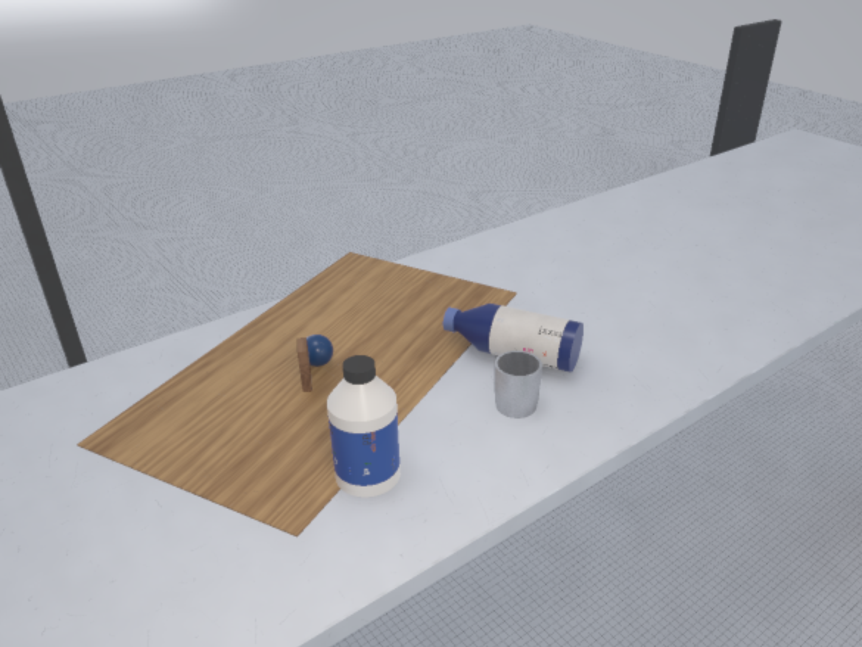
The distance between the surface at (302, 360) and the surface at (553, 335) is 11.5 in.
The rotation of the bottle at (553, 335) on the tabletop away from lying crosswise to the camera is 25°.
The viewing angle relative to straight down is 59°.
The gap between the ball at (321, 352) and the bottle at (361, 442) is 6.4 in.
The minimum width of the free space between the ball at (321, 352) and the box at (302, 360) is 0.4 in.
